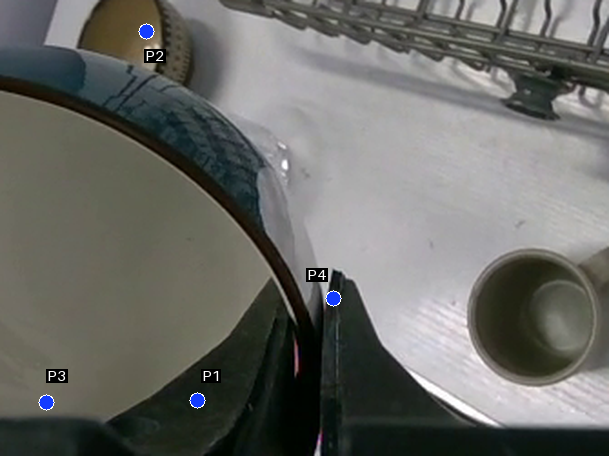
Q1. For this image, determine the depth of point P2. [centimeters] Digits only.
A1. 59.0

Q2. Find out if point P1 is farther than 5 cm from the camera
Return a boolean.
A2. True

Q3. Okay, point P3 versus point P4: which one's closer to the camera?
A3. point P4

